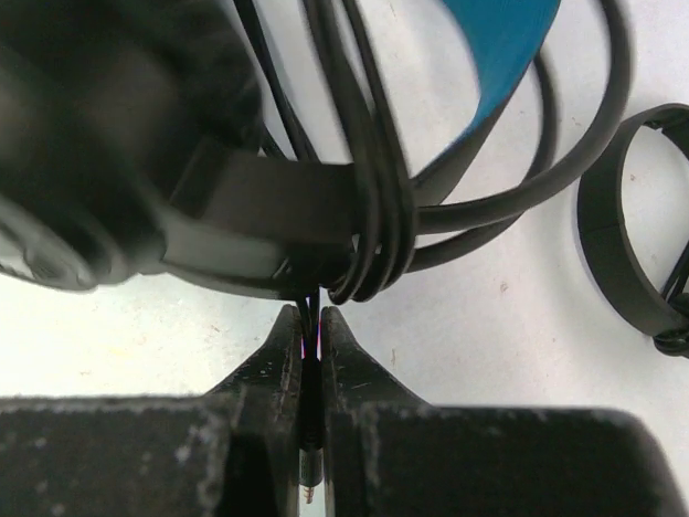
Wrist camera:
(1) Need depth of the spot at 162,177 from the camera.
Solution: about 10.0 cm
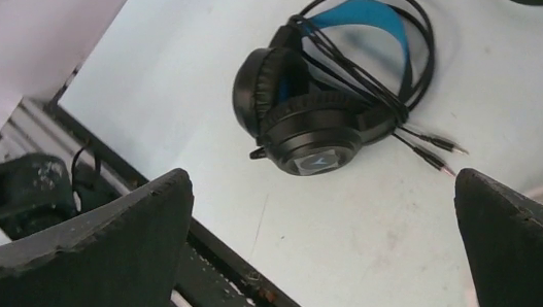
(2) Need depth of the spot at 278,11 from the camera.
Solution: about 57.3 cm
